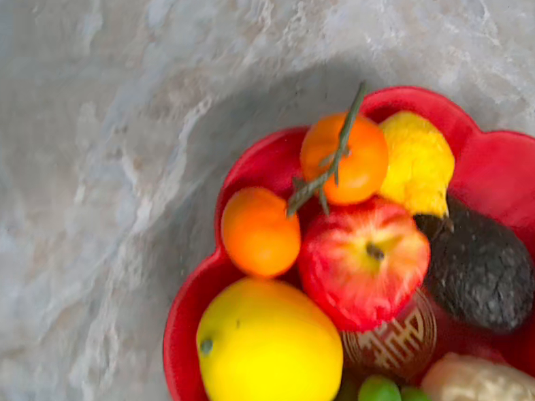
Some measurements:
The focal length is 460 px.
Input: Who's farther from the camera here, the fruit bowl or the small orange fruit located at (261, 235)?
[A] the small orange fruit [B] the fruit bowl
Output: B
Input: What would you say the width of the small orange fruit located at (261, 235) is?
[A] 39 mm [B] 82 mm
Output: A
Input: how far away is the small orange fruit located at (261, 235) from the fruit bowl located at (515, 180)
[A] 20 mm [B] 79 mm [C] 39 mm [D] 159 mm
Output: D
